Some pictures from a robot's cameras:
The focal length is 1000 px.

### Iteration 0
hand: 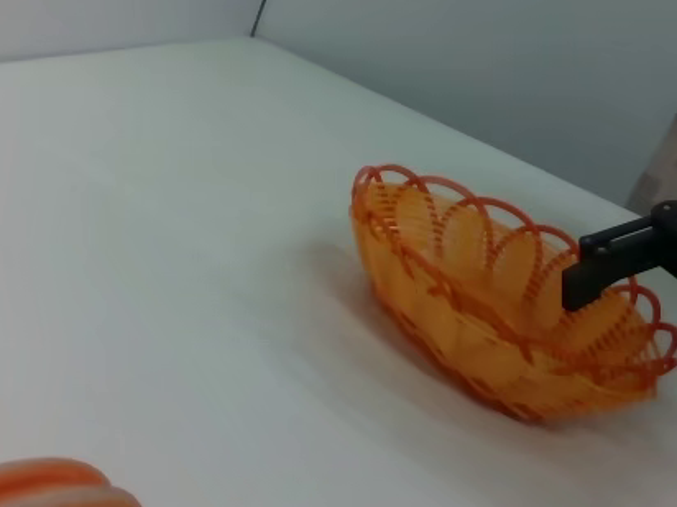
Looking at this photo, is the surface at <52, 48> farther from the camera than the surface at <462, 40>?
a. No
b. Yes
a

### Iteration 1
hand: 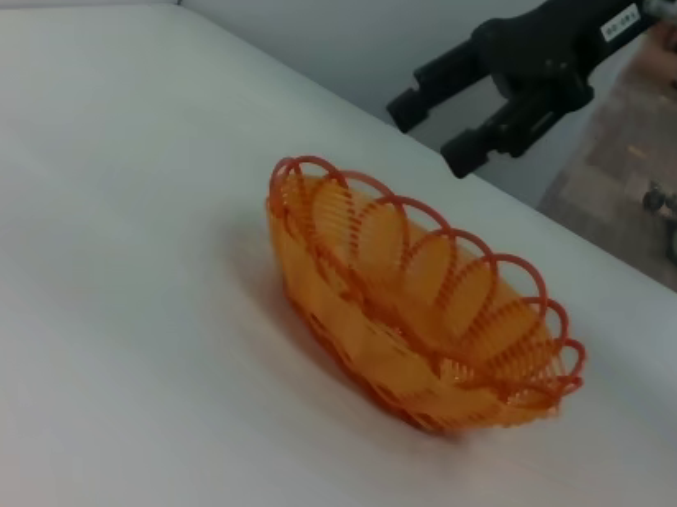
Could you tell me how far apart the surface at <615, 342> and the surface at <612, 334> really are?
1.0 cm
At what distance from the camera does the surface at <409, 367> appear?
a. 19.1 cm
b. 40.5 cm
b
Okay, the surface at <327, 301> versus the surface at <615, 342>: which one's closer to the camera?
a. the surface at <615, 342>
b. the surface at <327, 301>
b
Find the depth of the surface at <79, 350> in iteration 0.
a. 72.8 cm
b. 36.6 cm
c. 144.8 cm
b
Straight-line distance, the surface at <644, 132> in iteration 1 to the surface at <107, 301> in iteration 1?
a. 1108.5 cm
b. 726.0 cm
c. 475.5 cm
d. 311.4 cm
c
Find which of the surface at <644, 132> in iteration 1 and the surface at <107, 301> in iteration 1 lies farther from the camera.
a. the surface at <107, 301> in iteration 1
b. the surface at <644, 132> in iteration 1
b
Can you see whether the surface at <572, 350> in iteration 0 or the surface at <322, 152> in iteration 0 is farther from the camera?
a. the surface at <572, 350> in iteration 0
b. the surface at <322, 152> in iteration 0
b
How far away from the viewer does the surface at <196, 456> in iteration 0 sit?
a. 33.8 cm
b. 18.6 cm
a
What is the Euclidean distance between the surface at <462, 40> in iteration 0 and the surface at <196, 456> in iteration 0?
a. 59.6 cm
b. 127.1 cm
a
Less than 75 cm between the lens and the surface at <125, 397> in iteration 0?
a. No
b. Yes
b
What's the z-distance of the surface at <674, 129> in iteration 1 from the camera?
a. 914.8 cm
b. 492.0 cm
b
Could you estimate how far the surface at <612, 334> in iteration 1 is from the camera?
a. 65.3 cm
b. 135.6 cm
a
